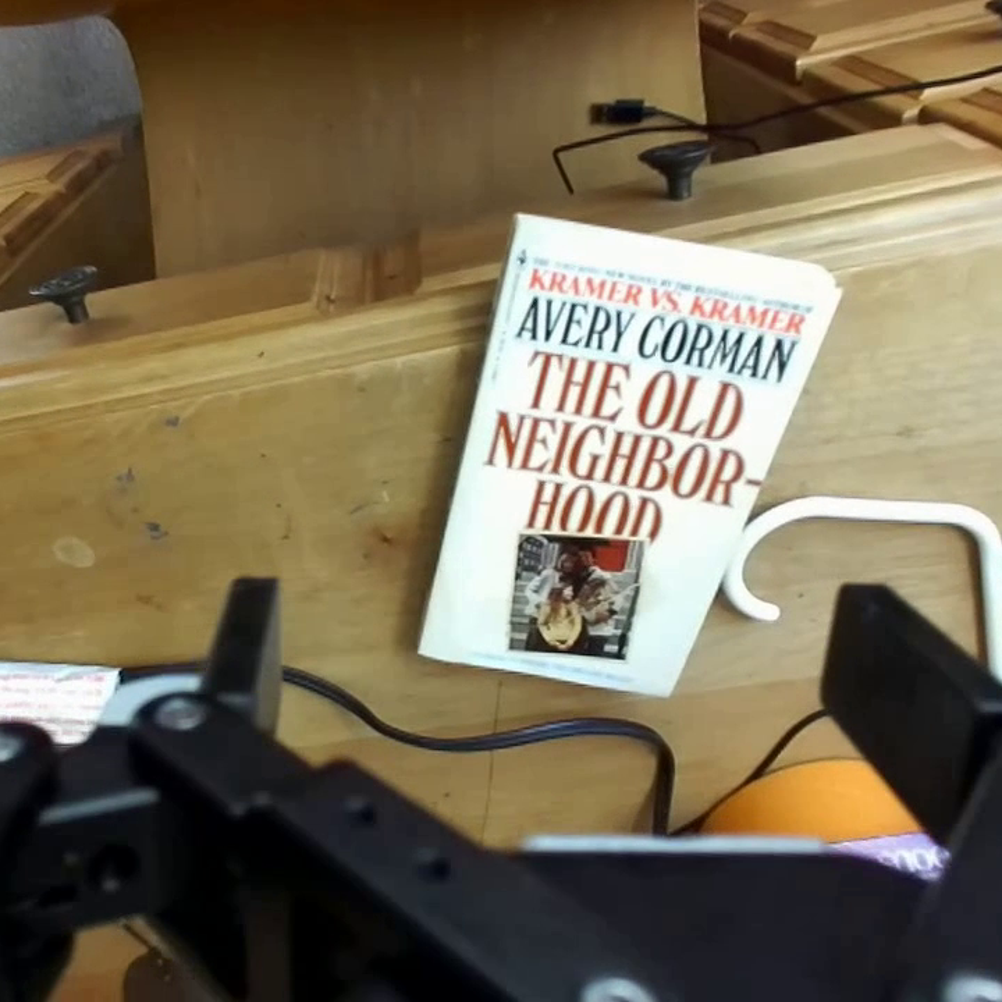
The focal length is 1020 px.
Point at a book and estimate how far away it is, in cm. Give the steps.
Pixel: (622, 446)
Opposite edges: (468, 426), (757, 492)
Apparent size = sqrt((757 - 468)^2 + (492 - 426)^2) = 296 px
True size: about 10.6 cm
Depth = focal length * true size / apparent size = 1020 * 10.6 / 296 = 36.5 cm
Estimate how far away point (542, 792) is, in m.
0.470
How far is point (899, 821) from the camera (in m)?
0.417
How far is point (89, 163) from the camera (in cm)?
91.8
